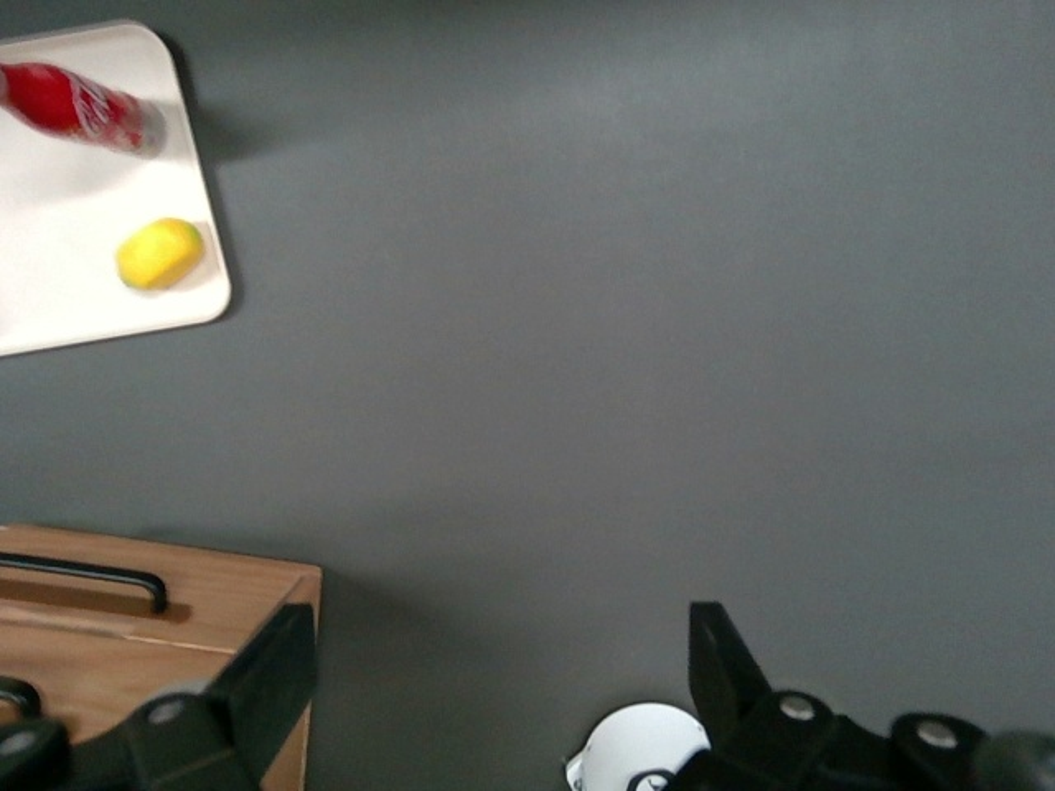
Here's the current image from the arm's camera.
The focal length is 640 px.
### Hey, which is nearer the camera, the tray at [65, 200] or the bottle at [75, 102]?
bottle

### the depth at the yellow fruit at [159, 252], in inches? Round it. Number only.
22

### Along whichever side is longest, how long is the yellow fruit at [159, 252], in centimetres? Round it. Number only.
8

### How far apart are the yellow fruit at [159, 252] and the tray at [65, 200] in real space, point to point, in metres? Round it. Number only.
0.12

